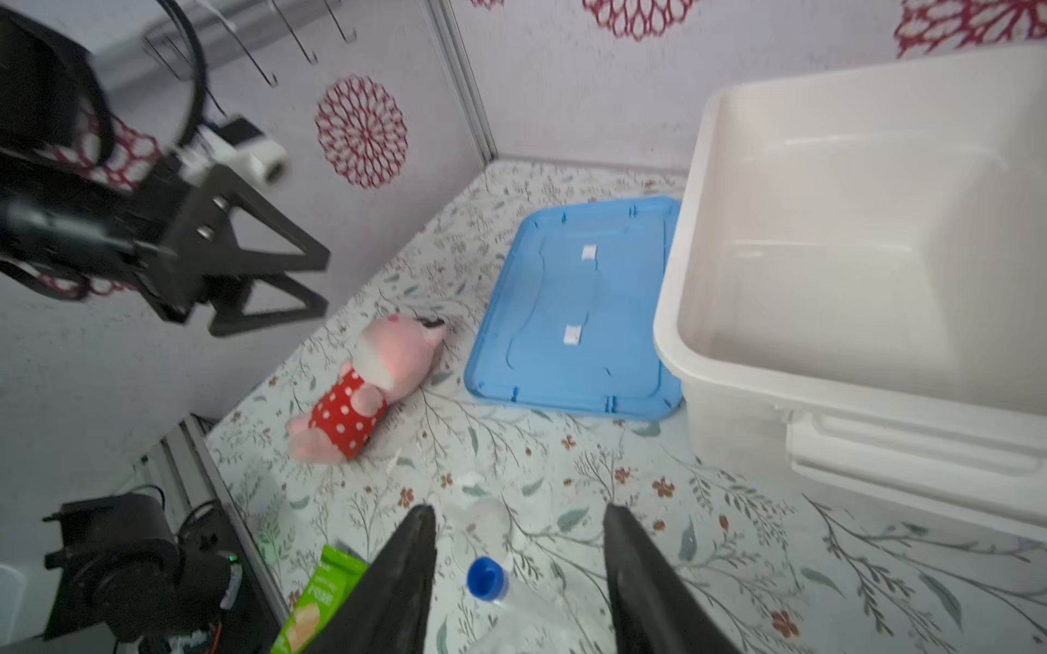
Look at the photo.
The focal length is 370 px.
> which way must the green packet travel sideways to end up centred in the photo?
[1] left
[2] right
[2]
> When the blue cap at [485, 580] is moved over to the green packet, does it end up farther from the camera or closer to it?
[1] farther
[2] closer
[1]
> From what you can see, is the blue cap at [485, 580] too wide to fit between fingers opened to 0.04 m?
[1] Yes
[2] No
[2]
